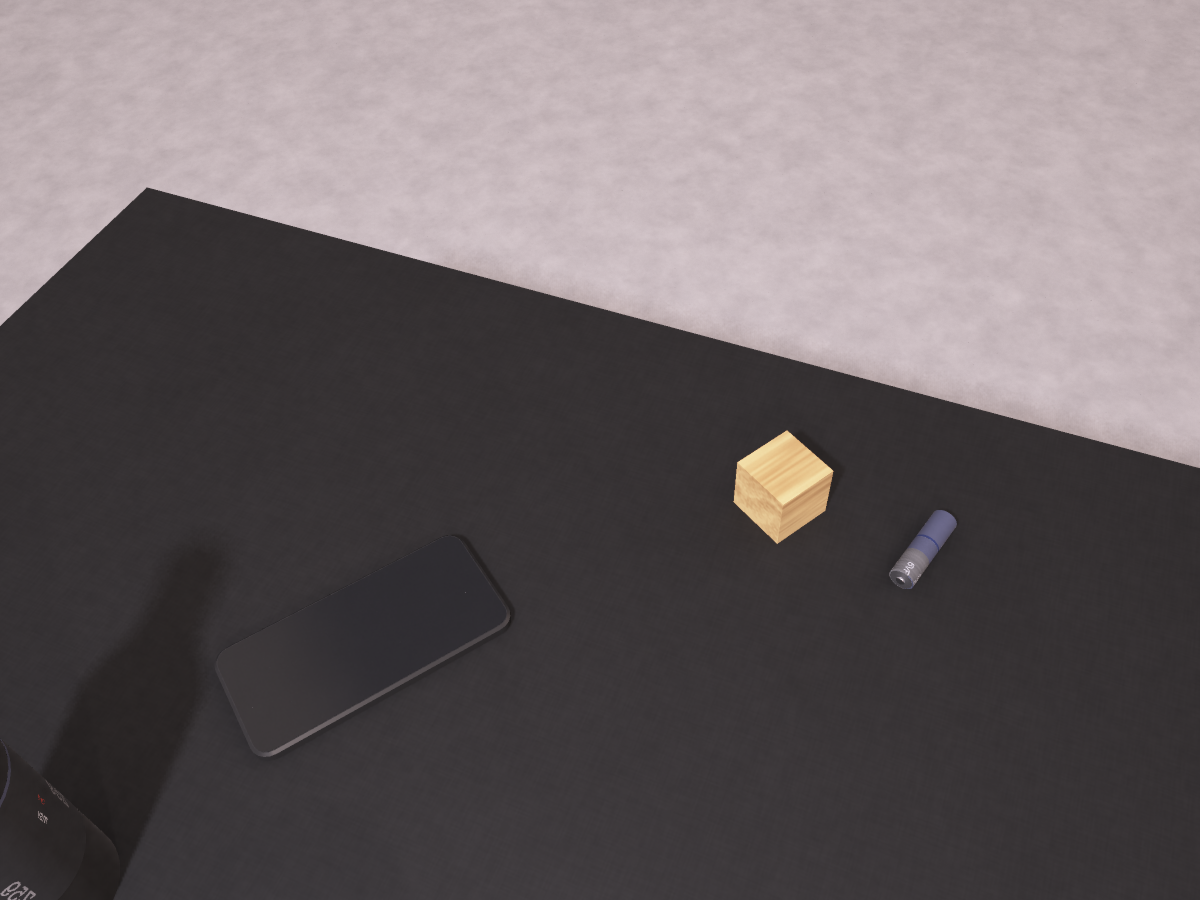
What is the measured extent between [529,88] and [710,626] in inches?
85.85

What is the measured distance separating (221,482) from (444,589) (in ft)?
0.55

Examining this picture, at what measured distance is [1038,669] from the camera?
1.839 ft

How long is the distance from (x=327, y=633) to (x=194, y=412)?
20.1 centimetres

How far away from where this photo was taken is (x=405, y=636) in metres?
0.58

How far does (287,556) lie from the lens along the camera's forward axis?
2.043 feet

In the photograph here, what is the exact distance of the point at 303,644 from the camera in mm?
577

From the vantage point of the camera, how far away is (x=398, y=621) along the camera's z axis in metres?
0.58

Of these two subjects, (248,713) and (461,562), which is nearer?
(248,713)

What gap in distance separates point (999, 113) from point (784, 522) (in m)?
2.12

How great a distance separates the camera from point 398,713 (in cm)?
55.9

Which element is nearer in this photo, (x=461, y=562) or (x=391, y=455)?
(x=461, y=562)

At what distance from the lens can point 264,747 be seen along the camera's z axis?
54.2 cm

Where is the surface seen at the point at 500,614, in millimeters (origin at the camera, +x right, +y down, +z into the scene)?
(-53, 88, 584)

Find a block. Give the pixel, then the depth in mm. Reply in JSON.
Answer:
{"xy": [782, 486], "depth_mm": 594}

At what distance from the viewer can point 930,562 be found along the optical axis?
596 mm

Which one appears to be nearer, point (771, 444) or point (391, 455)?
point (771, 444)

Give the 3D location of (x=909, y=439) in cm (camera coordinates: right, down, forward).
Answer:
(18.6, -0.6, 65.9)
